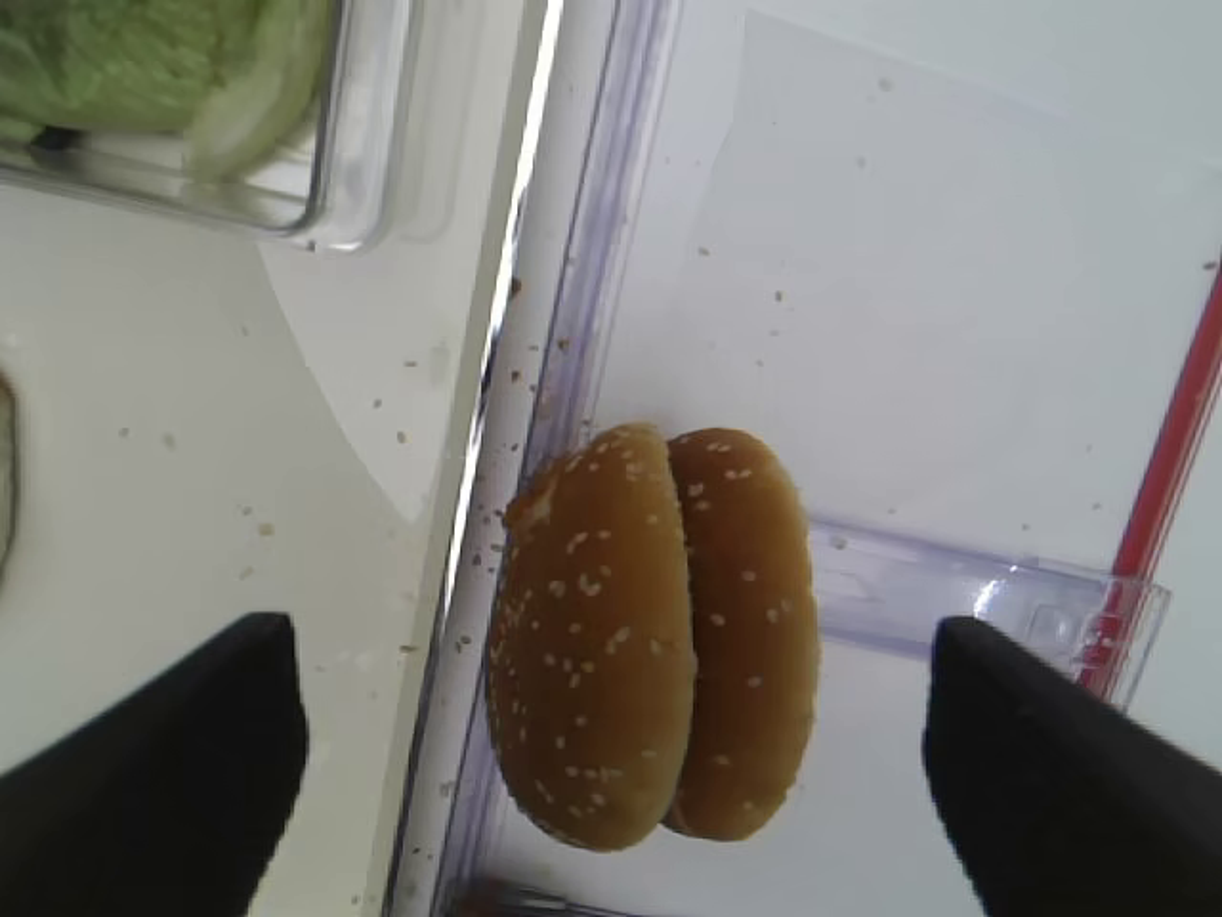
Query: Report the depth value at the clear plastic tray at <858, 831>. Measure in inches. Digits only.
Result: 11.1
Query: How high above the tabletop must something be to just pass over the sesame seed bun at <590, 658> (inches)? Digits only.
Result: 3.9
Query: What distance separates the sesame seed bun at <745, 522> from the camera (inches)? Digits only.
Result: 7.2
